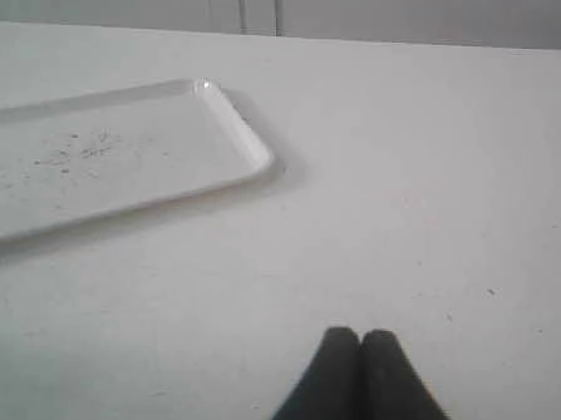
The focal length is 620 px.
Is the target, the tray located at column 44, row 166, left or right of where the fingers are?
Left
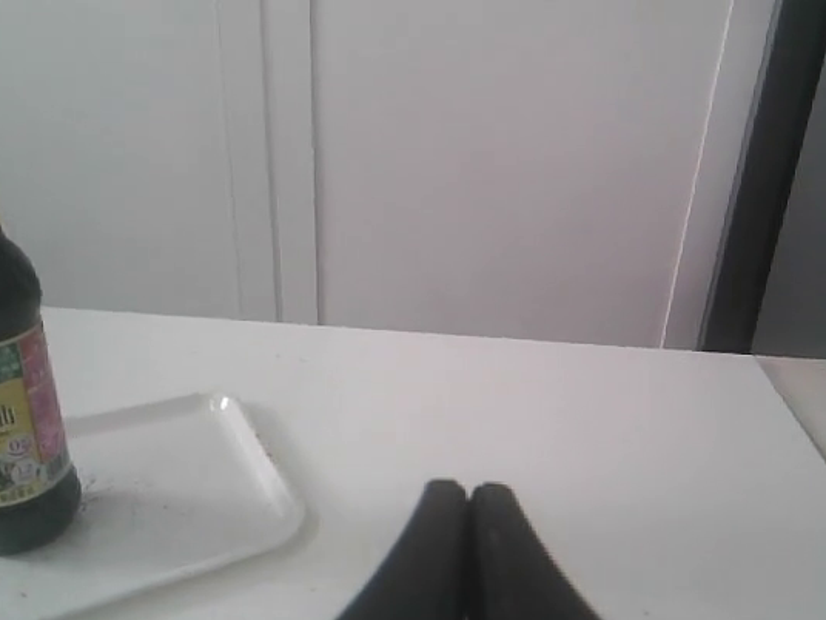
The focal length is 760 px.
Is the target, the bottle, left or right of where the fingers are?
Left
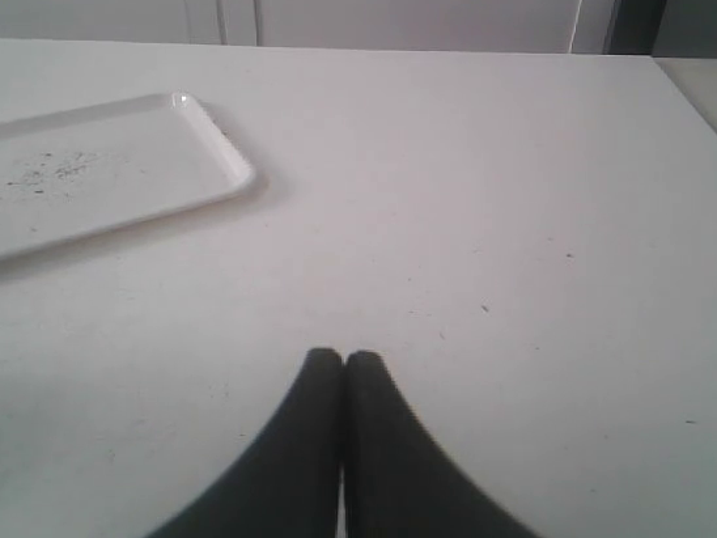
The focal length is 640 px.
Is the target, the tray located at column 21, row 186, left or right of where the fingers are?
Left
